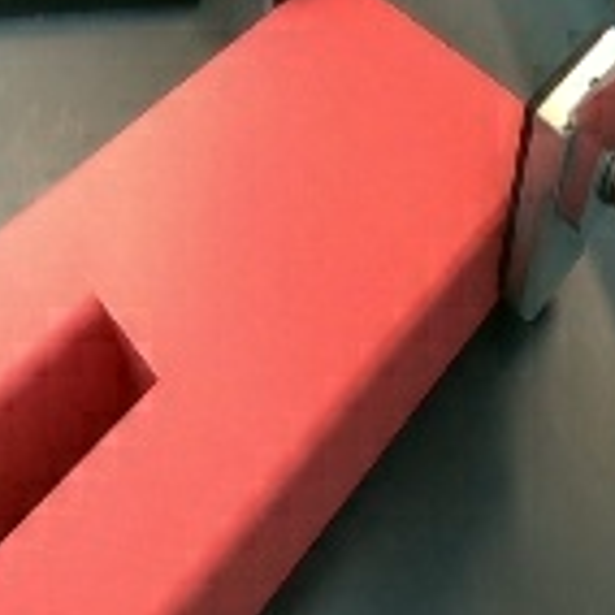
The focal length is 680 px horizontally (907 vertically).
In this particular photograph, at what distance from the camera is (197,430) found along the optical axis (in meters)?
0.11

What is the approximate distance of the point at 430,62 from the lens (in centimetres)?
14.3

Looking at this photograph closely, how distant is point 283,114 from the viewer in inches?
5.32

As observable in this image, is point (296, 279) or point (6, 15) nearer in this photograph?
point (296, 279)

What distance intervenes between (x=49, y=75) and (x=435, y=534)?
132 millimetres

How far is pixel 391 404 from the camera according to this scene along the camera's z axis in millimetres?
120

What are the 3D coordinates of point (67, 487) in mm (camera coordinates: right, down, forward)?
(-34, 19, 103)

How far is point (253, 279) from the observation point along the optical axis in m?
0.12

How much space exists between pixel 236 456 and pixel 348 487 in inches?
0.88

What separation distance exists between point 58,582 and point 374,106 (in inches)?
3.35

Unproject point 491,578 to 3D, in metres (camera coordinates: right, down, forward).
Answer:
(0.031, 0.034, 0.112)

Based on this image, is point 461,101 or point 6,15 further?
point 6,15

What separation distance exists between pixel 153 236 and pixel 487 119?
0.07 meters

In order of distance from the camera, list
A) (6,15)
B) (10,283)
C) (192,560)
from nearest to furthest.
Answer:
(192,560), (10,283), (6,15)

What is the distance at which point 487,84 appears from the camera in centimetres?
13.9

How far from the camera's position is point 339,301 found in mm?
115

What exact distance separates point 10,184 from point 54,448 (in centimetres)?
6.1

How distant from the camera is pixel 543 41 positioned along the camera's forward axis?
0.17m

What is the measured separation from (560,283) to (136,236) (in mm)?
84

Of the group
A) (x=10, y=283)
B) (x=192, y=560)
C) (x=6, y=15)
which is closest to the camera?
(x=192, y=560)

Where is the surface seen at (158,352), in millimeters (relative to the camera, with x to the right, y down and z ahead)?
(-24, 5, 112)

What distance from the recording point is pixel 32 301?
0.12 m

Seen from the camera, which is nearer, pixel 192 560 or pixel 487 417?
pixel 192 560
